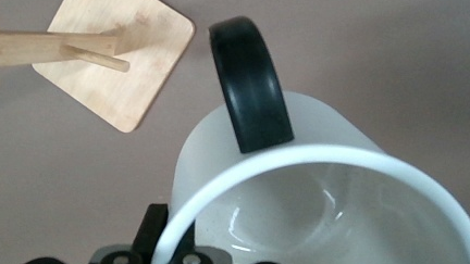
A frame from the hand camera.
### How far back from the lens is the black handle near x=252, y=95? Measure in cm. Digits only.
11.4

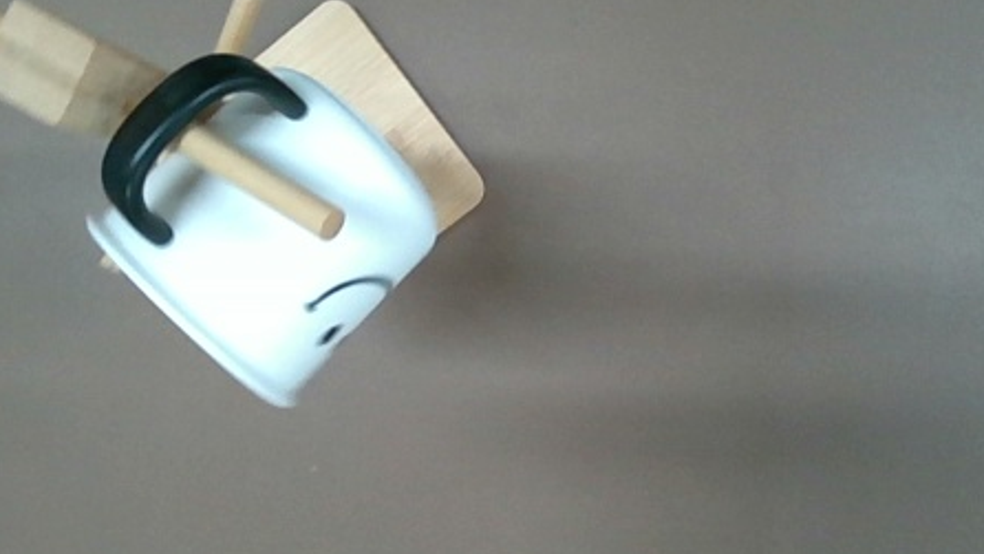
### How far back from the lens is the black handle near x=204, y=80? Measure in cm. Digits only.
23.7

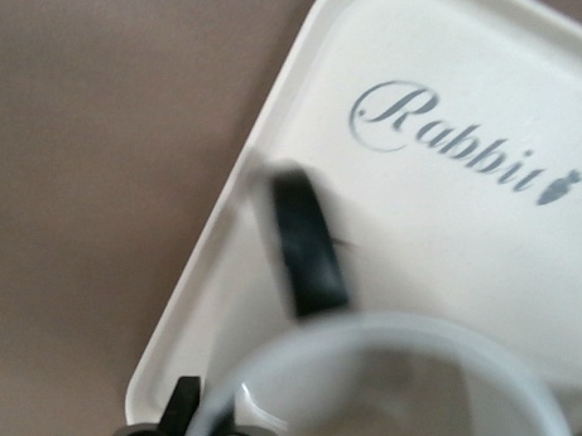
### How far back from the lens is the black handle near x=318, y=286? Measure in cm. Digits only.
12.6

